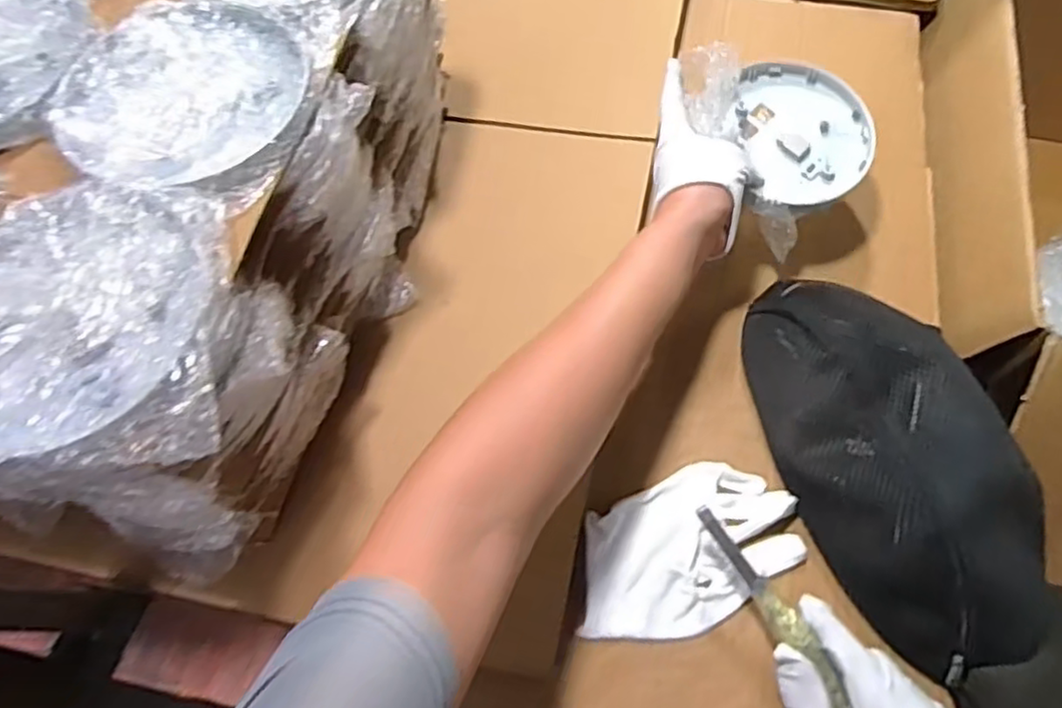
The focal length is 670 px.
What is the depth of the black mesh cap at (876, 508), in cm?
46.1
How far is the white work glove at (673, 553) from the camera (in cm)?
45.9
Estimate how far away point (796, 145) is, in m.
0.530
